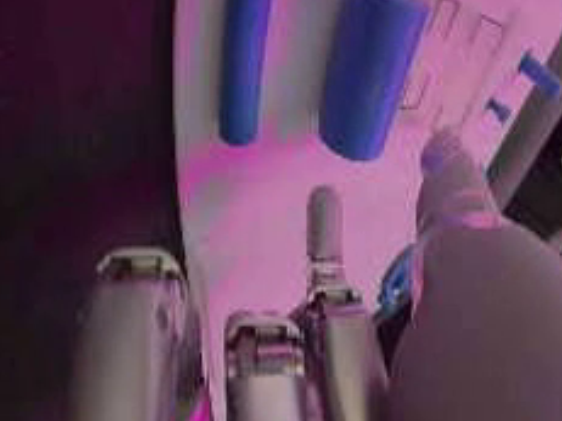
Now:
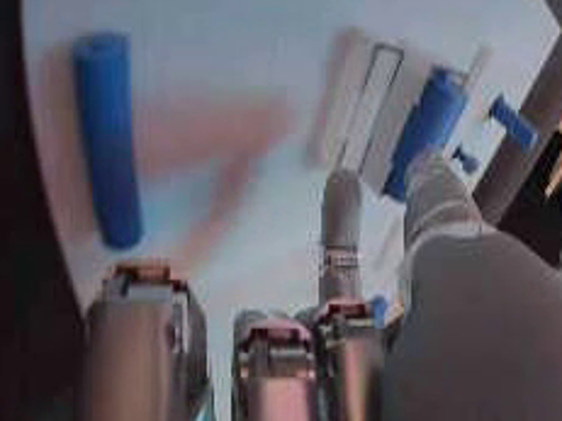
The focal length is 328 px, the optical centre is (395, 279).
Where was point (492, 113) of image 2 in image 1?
[522, 67]
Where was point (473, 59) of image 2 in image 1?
[508, 14]
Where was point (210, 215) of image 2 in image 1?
[296, 132]
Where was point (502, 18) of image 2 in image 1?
out of view
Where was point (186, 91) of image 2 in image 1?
[293, 17]
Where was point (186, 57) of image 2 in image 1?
out of view
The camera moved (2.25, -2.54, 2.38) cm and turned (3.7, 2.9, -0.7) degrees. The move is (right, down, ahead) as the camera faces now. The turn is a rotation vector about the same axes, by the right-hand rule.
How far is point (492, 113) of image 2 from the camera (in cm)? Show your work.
In image 1: (522, 67)
Lens distortion: too large to triangulate
Depth by eye ≈ 25.6 cm
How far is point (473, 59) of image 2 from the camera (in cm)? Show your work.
In image 1: (508, 14)
Lens distortion: too large to triangulate
Depth by eye ≈ 19.4 cm
